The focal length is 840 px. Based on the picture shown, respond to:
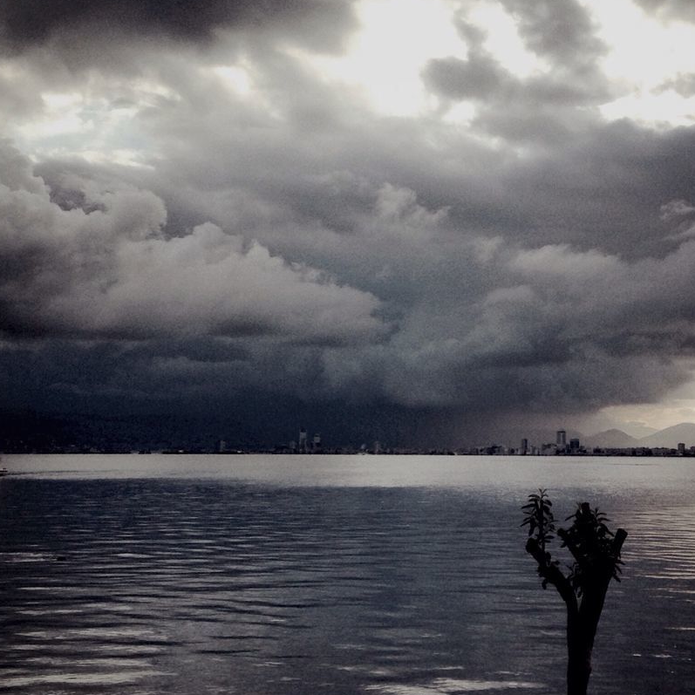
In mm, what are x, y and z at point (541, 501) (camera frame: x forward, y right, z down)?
(11098, 2607, 2079)

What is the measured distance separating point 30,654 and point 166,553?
3838 centimetres

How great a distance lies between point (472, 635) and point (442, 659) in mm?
5272

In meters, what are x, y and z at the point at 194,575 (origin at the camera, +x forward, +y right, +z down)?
(60.40, -11.02, 16.52)

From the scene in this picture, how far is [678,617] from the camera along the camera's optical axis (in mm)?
44200

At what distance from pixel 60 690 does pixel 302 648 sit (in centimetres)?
1069

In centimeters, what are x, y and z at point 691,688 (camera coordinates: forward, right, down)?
(3069, 1287, 1280)

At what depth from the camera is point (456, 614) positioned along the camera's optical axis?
149 ft

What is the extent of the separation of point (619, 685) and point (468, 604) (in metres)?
17.8

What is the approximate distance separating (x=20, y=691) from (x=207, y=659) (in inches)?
297

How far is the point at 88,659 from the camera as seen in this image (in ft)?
115

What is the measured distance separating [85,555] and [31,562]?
5677 millimetres

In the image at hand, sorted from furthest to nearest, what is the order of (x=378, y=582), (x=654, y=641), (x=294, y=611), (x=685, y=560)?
(x=685, y=560) → (x=378, y=582) → (x=294, y=611) → (x=654, y=641)

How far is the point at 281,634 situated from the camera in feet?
132

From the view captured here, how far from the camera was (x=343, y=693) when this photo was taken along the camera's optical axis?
98.5 ft

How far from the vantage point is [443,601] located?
49665 mm

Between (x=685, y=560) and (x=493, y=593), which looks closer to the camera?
(x=493, y=593)

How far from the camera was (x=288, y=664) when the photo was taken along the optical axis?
34186mm

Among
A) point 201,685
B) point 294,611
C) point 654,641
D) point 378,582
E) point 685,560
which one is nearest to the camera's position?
point 201,685

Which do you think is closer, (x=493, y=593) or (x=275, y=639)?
(x=275, y=639)

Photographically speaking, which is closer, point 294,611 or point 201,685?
point 201,685

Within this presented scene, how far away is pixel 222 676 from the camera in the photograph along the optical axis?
106 ft

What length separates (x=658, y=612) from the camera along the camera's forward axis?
151 ft
